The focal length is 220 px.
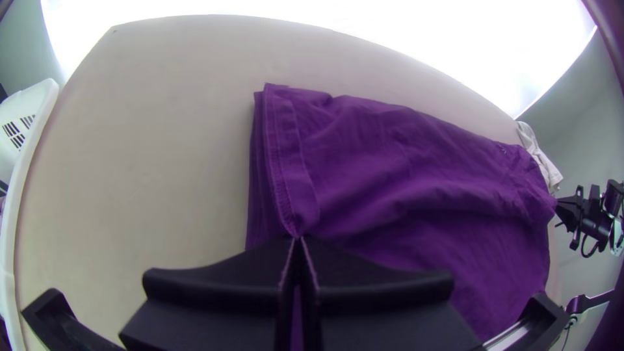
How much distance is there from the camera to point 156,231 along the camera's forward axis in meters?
0.129

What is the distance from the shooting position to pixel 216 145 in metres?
0.167

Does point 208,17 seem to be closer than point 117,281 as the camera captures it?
No

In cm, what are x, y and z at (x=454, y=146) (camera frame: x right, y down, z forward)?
(19.9, -4.2, 23.0)

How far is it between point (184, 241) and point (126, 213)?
2.03 inches

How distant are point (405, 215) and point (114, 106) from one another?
284mm

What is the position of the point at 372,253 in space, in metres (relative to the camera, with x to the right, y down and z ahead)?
(0.055, 0.053, 0.149)

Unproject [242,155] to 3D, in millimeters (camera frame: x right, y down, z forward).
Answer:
(-42, -19, 169)

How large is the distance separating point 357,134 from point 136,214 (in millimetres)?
188

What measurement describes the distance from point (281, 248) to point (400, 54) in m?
0.415

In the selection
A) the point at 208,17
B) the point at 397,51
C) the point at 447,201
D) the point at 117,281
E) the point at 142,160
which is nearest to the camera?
the point at 117,281

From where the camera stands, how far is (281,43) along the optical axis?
250mm

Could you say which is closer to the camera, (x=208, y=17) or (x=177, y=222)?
(x=177, y=222)

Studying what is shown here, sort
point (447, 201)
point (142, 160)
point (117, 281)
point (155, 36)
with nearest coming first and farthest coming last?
point (117, 281)
point (142, 160)
point (447, 201)
point (155, 36)

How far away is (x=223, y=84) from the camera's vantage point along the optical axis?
0.643 ft

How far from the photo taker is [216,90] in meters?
0.191

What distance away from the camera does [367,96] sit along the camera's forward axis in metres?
0.242

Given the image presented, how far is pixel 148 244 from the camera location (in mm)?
124

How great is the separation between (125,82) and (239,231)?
200 mm

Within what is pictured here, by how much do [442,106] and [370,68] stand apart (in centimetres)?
14.3

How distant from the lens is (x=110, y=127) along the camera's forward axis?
14.8 centimetres

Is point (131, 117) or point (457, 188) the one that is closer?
point (131, 117)

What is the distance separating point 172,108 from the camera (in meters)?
0.172
